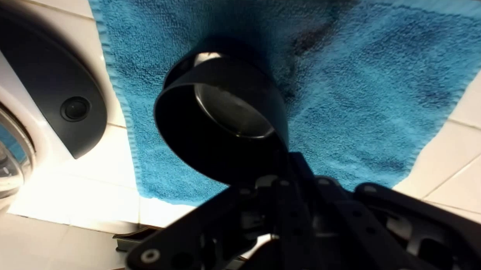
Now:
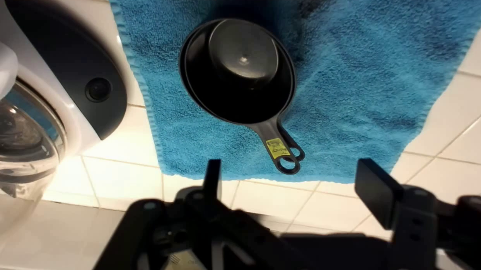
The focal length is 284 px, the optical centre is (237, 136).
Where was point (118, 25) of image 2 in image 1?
[103, 44]
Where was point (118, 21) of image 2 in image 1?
[103, 40]
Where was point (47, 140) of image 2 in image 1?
[10, 159]
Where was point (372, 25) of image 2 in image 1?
[365, 68]
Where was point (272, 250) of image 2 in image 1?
on the gripper
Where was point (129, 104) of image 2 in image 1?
[109, 124]
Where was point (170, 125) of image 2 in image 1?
[151, 148]
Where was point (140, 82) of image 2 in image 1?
[122, 102]
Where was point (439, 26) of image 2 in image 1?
[433, 74]
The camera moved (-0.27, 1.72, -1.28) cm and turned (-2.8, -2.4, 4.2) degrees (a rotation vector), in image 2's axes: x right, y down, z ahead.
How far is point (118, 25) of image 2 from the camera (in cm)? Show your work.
In image 1: (103, 44)
Lens distortion: small
Corrected for the turn = (103, 44) rotated by (2.8, 2.4, -4.2) degrees = (108, 40)
Disparity in y = 40 - 25 = 15 px
Pixels from centre = 40 - 136 = -96 px
Depth = (focal length * move down - pixels from centre * move ahead) / disparity = (284 * 1.72 - (-96) * (-1.28)) / 15 = (488.48 - 122.88) / 15 = 365.6 / 15 = 24.4 cm
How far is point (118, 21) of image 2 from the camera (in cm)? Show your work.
In image 1: (103, 40)
Lens distortion: small
Corrected for the turn = (103, 40) rotated by (2.8, 2.4, -4.2) degrees = (108, 36)
Disparity in y = 36 - 21 = 15 px
Pixels from centre = 36 - 136 = -100 px
Depth = (focal length * move down - pixels from centre * move ahead) / disparity = (284 * 1.72 - (-100) * (-1.28)) / 15 = (488.48 - 128) / 15 = 360.48 / 15 = 24.0 cm
